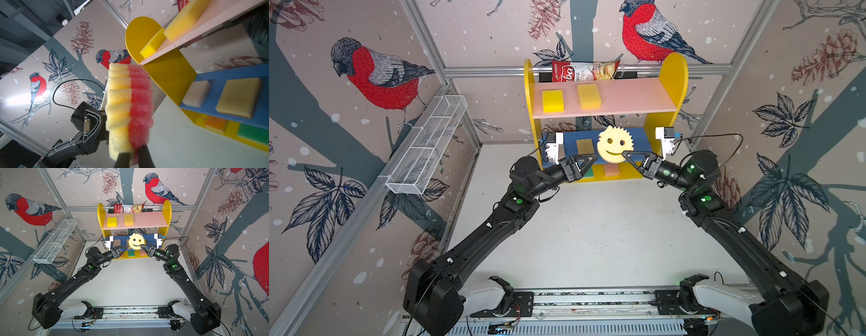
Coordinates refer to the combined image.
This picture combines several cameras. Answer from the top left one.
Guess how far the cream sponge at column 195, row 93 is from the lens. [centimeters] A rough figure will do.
It's 39cm away.

